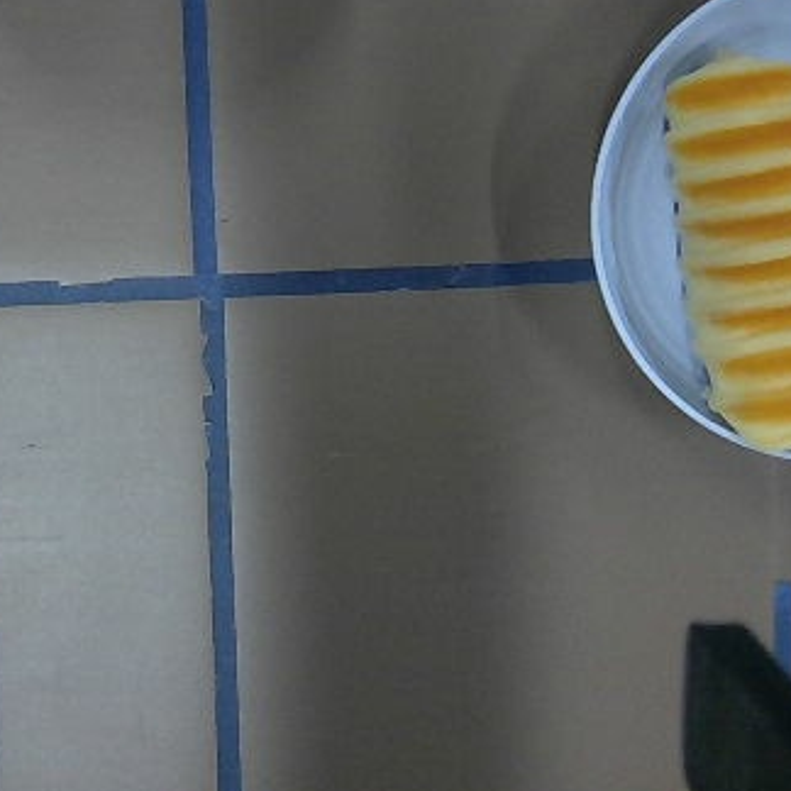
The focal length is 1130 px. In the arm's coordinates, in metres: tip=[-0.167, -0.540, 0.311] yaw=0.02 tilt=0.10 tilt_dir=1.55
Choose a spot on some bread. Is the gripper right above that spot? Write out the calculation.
Bread: at (782, 325)
Spot straight below the gripper: (276, 369)
Error right in the picture ~ 0.188 m
Error up in the picture ~ 0.020 m
Picture right, in the arm's axes = (cos(yaw), sin(yaw)) = (cos(0.02), sin(0.02)) = (1.000, 0.020)
Picture up, in the arm's axes = (-sin(yaw), cos(yaw)) = (-0.020, 1.000)
Move = error right * picture right + error up * picture up = 0.188 * (1.000, 0.020) + 0.020 * (-0.020, 1.000) = (0.188, 0.024) m
Target = tip + move = (-0.167, -0.540) + (0.188, 0.024) = (0.021, -0.516) m
Distance to move = sqrt(0.188**2 + 0.024**2) = 0.190 m
Lined up (within 0.02 m)? 0.190 >= 0.02, so no
